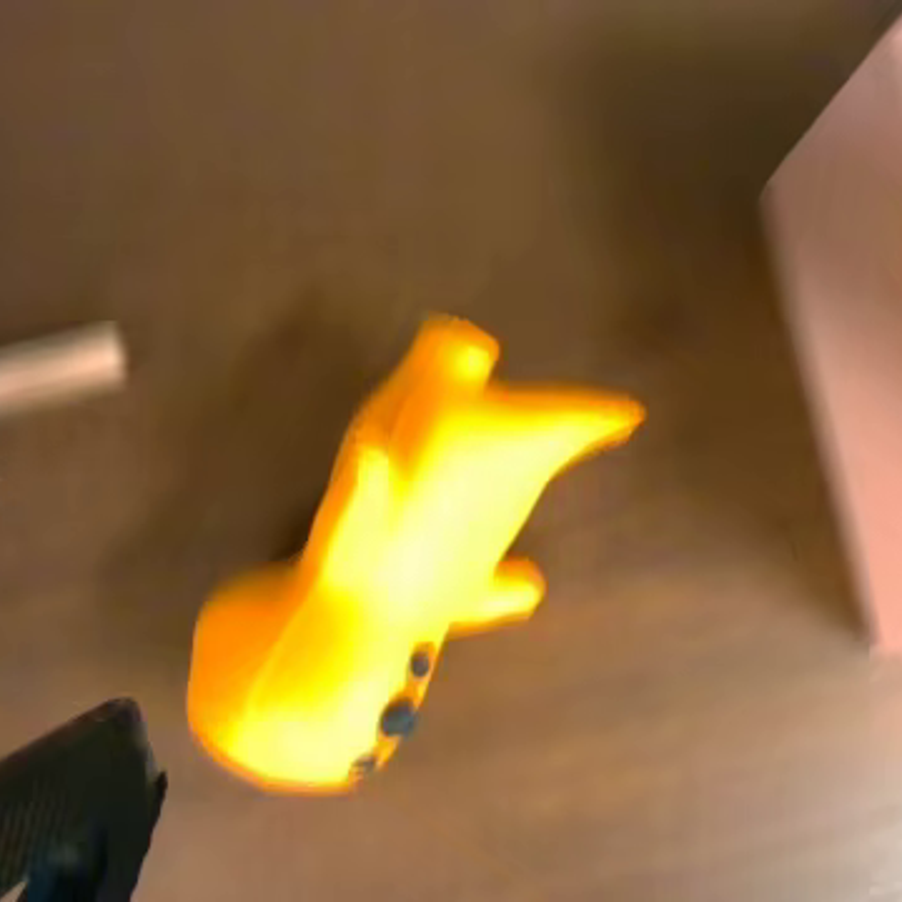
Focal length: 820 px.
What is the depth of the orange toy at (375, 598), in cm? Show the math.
True size ≈ 13.3 cm
Endpoints: (240, 773), (539, 390)
Size in the image = √((539 - 240)² + (773 - 390)²) = 486 px
Depth = focal length · true size / size in the image = 820 · 13.3 / 486 = 22.4 cm
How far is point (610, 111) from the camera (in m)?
0.322
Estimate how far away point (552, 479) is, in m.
0.292
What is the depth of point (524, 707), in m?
0.277
